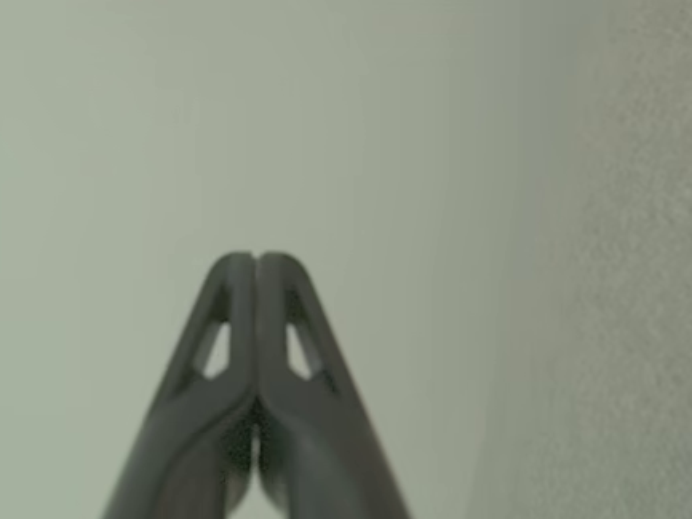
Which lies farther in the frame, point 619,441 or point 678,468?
point 619,441

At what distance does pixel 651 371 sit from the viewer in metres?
0.294

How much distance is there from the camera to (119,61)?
68.3cm

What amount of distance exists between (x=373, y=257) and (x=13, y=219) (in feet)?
1.238

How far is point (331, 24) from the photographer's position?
0.676m

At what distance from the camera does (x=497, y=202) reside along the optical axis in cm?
80.5

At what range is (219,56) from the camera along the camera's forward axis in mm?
688

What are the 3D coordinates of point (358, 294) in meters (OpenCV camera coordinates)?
(0.010, 0.036, 0.877)

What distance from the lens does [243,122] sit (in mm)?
730

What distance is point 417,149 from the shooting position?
0.760m

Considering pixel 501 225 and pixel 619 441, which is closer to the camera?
pixel 619 441

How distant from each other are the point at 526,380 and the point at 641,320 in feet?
0.501

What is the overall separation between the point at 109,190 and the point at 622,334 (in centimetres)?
57.5

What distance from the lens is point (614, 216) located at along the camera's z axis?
0.330 meters

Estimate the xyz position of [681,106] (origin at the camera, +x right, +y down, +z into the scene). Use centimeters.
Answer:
(11.3, -5.3, 27.8)

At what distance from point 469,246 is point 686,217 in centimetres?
57.2

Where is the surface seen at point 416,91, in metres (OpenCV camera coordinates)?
(0.061, -0.155, 0.722)

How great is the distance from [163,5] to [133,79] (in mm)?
76

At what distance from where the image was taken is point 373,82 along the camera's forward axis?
0.713m

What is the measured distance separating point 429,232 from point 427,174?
7.1 centimetres

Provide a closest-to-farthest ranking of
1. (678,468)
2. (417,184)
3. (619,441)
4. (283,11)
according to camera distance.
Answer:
(678,468) → (619,441) → (283,11) → (417,184)

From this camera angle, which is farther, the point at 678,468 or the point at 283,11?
the point at 283,11

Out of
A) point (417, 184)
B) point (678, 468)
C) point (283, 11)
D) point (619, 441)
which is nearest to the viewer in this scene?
point (678, 468)
